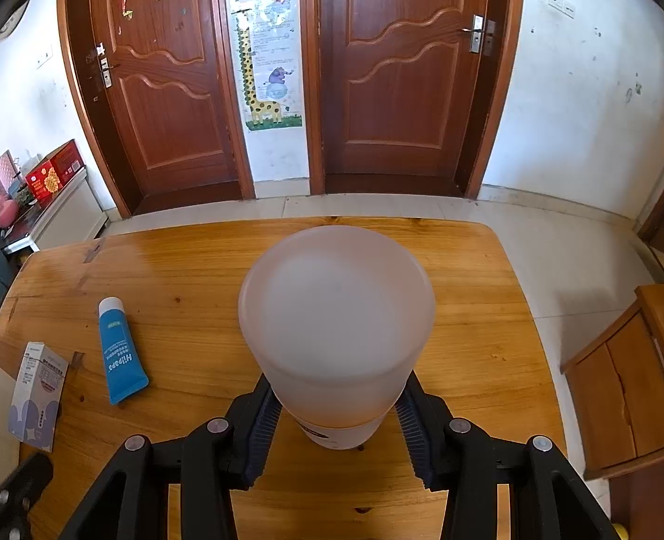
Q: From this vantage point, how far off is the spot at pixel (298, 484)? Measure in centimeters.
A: 11.8 cm
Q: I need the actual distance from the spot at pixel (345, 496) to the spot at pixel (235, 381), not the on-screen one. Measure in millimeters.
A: 93 mm
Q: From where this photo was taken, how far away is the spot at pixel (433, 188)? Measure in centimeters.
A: 148.8 cm
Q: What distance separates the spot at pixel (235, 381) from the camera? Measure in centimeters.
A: 15.9 cm
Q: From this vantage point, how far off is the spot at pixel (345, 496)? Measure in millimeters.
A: 114 mm
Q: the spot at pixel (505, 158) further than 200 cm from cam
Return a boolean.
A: false
